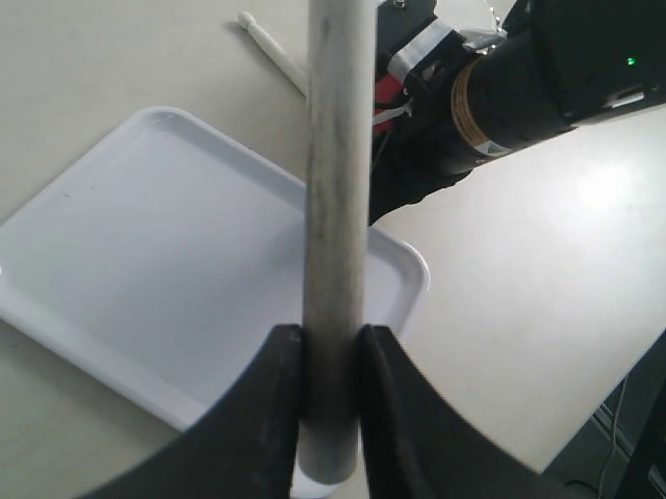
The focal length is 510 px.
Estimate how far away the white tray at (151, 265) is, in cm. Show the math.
True size ≈ 19.5 cm
Edge pixels: (88, 371), (233, 141)
Apparent size = √((233 - 88)² + (371 - 141)²) = 272 px
Depth = focal length × true size / apparent size = 510 × 19.5 / 272 = 36.6 cm
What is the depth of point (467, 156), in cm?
30.3
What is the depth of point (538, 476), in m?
0.065
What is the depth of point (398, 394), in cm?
8.6
